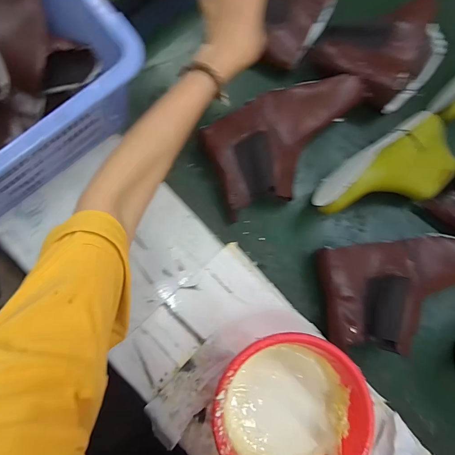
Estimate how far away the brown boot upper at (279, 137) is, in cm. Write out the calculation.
Opposite edges: (205, 152), (364, 92)
Actual size ≈ 28.0 cm
Size in the image = √((364 - 205)² + (152 - 92)²) = 170 px
Focal length ≈ 310 px
Depth = focal length × actual size / size in the image = 310 × 28.0 / 170 = 51.1 cm
